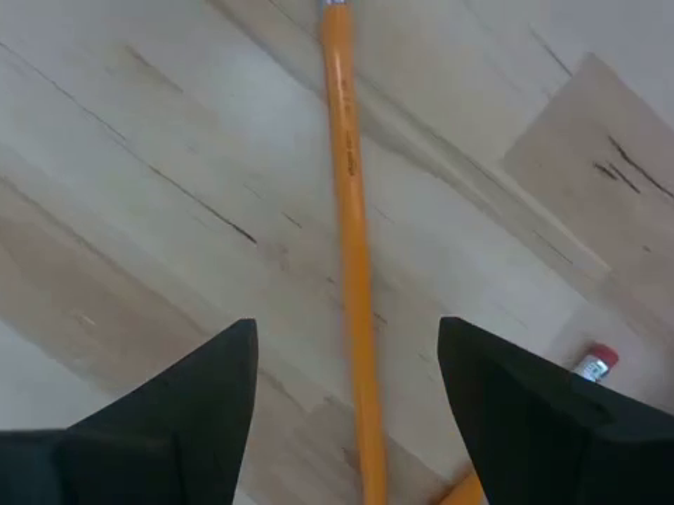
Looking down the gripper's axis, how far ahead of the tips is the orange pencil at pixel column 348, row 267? 0.04 m in the pointing direction.
